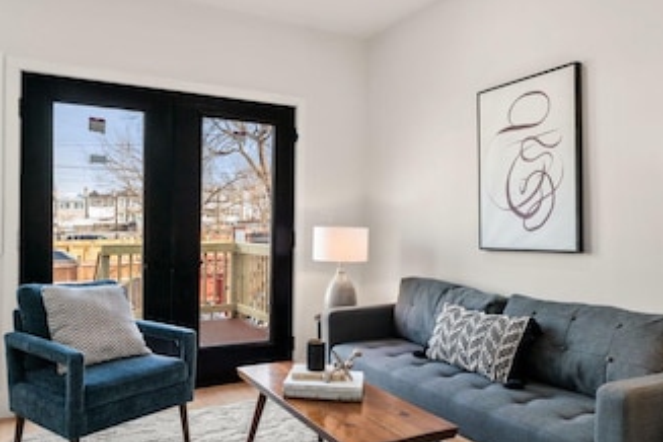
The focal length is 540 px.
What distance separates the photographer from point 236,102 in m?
4.02

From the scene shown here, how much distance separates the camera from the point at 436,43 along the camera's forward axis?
12.6 feet

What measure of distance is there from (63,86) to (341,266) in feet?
7.81

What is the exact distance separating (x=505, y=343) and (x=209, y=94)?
2615mm

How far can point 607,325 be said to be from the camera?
245 cm

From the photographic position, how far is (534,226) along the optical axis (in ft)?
10.1

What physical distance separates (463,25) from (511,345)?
214 centimetres

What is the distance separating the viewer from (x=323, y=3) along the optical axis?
385cm

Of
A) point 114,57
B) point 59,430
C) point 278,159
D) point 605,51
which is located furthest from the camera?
point 278,159

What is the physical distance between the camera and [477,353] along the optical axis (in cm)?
268

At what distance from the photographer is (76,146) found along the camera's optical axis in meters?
3.46

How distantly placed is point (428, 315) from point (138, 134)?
7.49ft

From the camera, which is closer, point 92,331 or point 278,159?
point 92,331

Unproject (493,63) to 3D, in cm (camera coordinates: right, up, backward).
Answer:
(99, 96, -341)

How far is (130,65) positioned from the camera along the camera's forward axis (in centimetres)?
360

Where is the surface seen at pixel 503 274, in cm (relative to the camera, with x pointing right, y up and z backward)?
(103, -33, -330)

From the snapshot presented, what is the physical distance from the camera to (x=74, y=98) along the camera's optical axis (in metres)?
3.44

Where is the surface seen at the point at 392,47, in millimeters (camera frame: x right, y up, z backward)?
(466, 1356, -4308)

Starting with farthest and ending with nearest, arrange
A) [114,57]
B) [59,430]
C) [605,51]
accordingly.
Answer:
1. [114,57]
2. [605,51]
3. [59,430]

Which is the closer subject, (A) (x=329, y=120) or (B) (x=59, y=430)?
(B) (x=59, y=430)

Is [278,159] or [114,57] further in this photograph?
[278,159]

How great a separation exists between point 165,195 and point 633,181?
283cm

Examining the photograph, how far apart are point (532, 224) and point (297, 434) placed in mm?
1756
